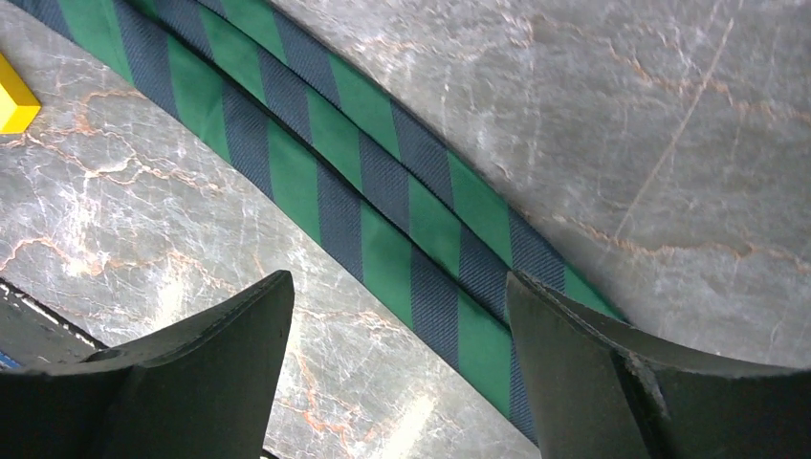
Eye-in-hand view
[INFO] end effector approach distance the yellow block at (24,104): 11.2 cm
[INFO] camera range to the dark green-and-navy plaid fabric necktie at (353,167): 18.4 cm
